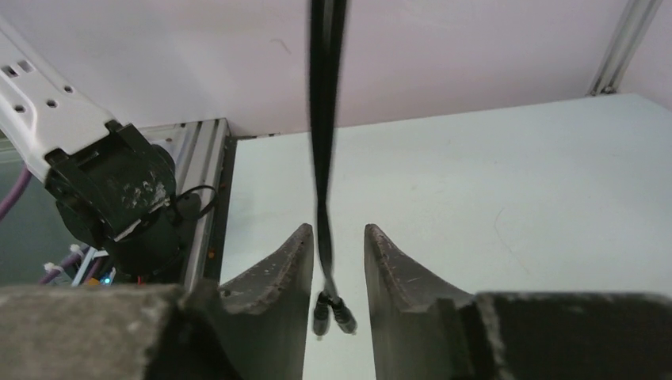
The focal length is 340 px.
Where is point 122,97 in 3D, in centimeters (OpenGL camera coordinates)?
(-35.8, 15.4, -55.9)

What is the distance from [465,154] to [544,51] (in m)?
0.30

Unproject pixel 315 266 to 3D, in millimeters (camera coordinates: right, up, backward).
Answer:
(-24, -79, -354)

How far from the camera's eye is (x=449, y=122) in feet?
1.82

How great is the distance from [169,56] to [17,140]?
1.090ft

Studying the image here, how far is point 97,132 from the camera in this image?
10.53 inches

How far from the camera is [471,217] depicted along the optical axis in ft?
1.29

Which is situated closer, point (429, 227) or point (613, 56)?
point (429, 227)

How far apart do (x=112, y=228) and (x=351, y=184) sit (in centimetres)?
27.3

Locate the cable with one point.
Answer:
(322, 158)

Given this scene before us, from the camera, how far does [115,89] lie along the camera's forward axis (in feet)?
1.80

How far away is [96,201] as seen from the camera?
253mm

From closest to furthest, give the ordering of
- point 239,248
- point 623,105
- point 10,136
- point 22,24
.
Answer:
point 10,136 → point 239,248 → point 22,24 → point 623,105

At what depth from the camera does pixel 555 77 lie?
64.6 cm

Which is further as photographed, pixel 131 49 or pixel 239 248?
pixel 131 49

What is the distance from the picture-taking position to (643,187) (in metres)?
0.42

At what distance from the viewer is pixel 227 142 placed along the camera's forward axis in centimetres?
56.7

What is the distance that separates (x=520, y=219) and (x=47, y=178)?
17.74 inches
